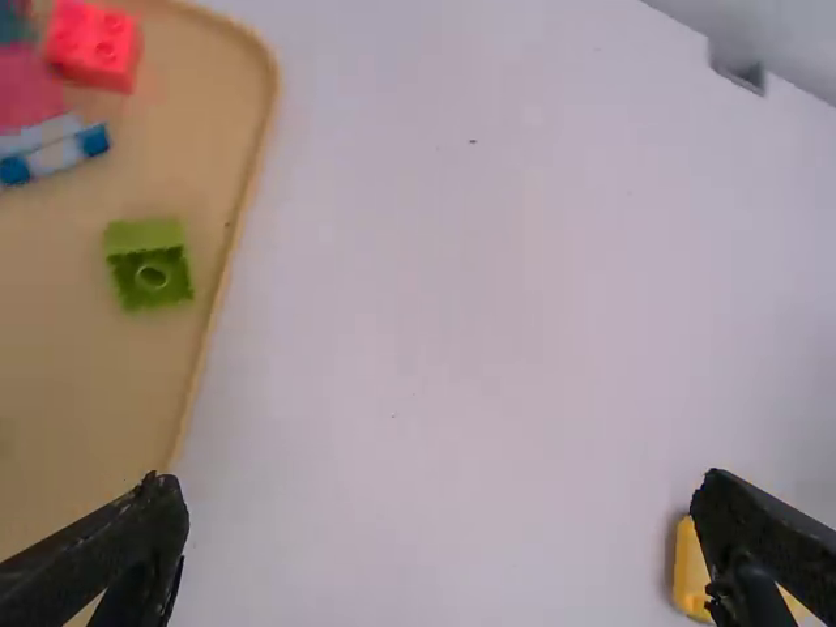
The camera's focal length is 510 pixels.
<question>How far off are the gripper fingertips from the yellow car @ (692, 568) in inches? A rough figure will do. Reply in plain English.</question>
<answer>Approximately 11 inches.</answer>
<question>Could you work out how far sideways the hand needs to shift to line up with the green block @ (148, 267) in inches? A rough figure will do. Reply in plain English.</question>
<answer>5 inches to the left, roughly.</answer>
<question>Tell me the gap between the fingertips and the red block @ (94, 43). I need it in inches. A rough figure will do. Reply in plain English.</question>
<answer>Close to 11 inches.</answer>
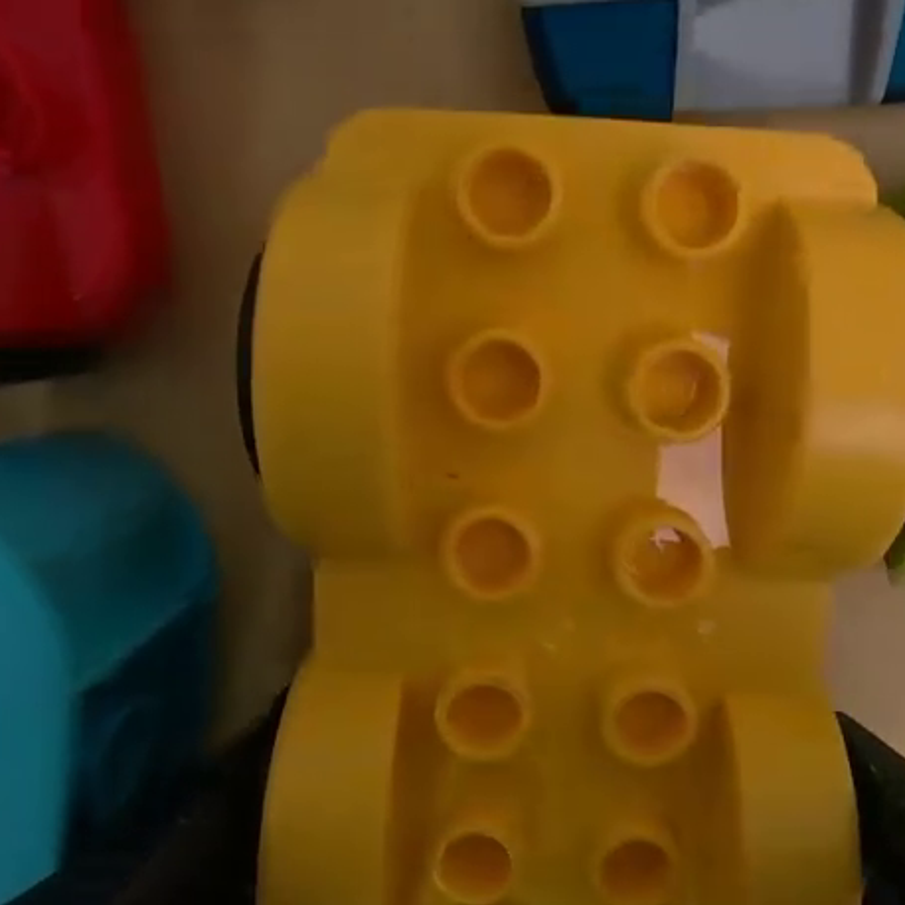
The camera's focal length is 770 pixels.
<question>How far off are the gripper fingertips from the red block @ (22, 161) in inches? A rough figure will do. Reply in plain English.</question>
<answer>Approximately 3 inches.</answer>
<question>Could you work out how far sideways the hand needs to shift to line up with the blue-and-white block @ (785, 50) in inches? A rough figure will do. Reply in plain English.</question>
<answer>1 inch to the right, roughly.</answer>
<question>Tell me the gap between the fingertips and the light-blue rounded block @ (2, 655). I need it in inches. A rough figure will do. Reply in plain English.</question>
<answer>Close to 2 inches.</answer>
